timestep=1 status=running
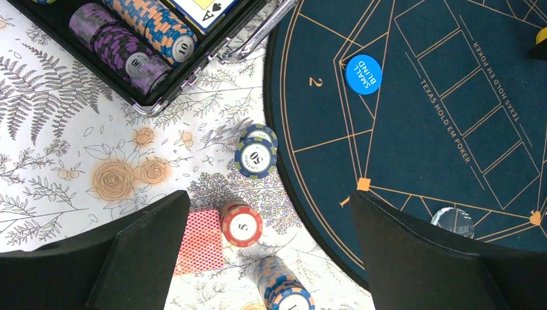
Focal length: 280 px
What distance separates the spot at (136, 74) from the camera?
25.8 cm

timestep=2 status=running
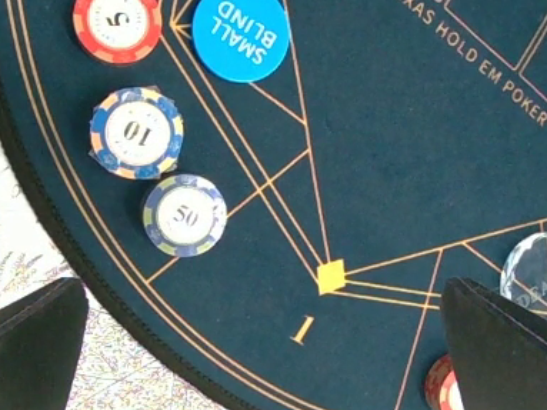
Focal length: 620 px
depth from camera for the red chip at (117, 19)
28.2 cm

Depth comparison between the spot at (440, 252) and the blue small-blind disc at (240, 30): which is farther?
the spot at (440, 252)

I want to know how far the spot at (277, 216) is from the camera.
32.8 cm

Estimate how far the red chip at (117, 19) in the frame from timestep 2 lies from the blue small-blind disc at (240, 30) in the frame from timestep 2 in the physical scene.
6.1 cm

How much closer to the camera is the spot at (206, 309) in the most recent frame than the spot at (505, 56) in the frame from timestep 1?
8.5 cm

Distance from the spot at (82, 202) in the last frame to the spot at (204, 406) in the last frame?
12.7 cm

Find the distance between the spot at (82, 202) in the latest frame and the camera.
29.8 cm

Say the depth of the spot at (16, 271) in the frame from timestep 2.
29.6 cm

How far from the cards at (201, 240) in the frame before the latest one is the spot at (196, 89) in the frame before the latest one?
16.6 cm

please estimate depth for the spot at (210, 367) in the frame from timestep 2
32.4 cm

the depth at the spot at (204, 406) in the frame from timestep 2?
33.0 cm

